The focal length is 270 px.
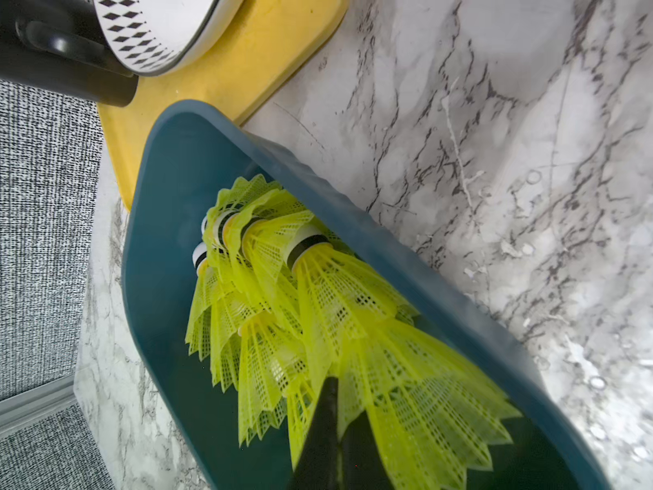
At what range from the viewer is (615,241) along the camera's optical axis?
0.101m

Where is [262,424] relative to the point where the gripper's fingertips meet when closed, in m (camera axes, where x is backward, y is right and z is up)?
(-0.069, -0.042, -0.050)

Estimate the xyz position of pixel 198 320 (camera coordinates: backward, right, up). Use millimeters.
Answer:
(-171, -77, -42)

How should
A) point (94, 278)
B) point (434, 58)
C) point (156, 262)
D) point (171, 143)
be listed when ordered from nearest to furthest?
point (434, 58), point (171, 143), point (156, 262), point (94, 278)

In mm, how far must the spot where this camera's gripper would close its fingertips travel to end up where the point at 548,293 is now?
98

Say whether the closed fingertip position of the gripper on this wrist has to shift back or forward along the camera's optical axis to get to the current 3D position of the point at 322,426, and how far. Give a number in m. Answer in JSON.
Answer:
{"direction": "back", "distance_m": 0.024}

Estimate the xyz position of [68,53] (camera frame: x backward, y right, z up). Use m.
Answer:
(-0.211, -0.194, 0.135)

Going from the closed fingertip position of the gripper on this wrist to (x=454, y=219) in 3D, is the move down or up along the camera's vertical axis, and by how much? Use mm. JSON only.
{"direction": "up", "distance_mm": 60}

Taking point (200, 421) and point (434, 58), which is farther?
point (200, 421)

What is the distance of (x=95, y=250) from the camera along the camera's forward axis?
1.341 feet

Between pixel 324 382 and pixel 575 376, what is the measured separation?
10.9 cm

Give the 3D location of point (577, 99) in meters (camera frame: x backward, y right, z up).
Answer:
(-0.102, 0.099, 0.053)

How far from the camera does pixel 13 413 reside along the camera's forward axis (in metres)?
0.517

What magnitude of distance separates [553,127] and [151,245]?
0.243m

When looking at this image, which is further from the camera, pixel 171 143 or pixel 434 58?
pixel 171 143

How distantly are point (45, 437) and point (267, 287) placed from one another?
2.291 ft

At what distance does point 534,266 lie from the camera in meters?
0.116

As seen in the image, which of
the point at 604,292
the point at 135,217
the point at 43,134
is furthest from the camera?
the point at 43,134

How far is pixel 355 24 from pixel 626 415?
210 mm

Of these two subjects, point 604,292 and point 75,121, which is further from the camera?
point 75,121

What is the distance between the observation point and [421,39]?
0.131 meters

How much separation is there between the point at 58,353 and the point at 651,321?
78.0 cm

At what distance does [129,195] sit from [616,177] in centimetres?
38.4

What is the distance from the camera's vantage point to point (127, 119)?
0.982 feet

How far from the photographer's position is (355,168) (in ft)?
0.523

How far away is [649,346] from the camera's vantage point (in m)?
0.099

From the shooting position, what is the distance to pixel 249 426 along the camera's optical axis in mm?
143
